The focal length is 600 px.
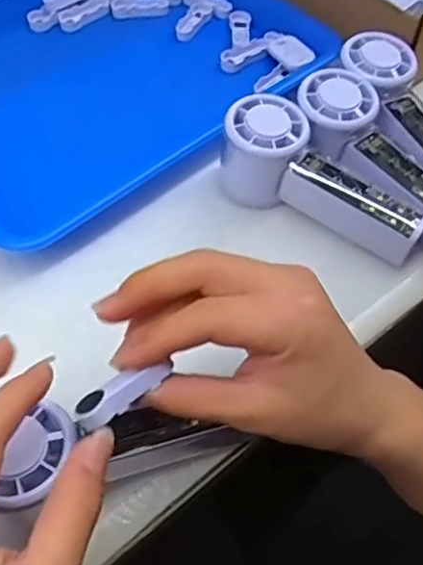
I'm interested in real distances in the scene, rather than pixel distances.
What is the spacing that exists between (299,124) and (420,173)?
9.2cm

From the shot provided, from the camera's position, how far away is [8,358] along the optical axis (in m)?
0.272

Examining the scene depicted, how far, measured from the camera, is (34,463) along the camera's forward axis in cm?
27.6

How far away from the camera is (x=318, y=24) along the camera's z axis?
543 millimetres

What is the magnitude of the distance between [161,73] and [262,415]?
1.170 ft

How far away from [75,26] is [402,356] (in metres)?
0.456

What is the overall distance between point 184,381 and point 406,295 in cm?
19.7

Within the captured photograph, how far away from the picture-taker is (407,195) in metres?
0.412

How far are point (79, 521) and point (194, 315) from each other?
97 mm

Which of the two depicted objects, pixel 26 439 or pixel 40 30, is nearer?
pixel 26 439

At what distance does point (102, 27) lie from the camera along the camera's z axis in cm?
56.4

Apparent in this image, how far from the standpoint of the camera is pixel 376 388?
301 millimetres

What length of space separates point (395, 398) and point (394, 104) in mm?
246

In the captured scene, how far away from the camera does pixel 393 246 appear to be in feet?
1.337

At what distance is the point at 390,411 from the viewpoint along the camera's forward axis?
0.992 ft

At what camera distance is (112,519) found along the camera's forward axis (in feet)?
1.037

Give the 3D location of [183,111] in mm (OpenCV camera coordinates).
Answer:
(-22, -137, 499)

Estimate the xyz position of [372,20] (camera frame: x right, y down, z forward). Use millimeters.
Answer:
(133, -214, 511)

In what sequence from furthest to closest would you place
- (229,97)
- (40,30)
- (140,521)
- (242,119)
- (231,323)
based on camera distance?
(40,30) → (229,97) → (242,119) → (140,521) → (231,323)

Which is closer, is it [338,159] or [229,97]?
[338,159]

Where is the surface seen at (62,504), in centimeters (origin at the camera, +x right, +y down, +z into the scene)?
(-5.8, 8.7, 23.1)

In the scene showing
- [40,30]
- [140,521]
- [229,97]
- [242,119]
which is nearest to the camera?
[140,521]

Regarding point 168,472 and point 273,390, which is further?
point 168,472
